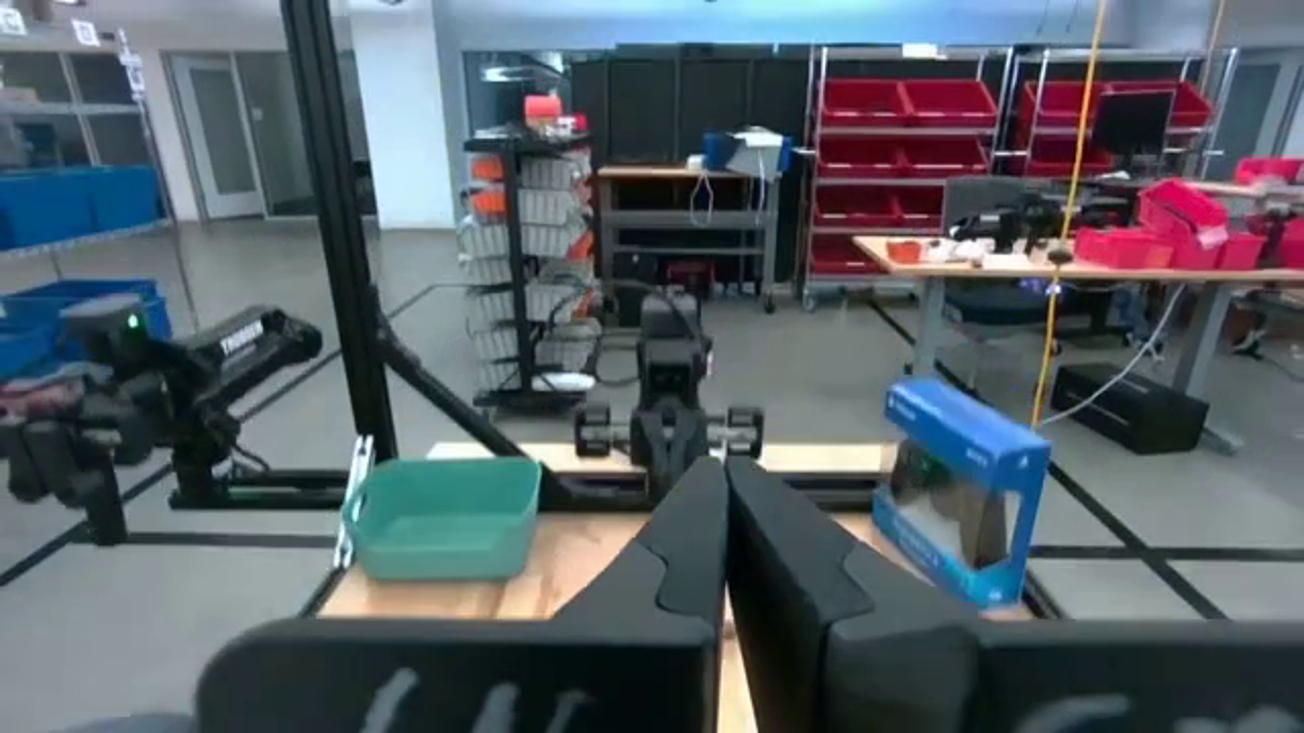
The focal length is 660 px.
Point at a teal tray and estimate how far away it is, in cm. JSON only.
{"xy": [441, 516], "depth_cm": 77.7}
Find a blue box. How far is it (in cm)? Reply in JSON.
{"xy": [974, 481], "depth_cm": 60.2}
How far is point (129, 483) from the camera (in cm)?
238.9
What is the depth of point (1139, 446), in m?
2.441
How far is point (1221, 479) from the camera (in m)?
2.272
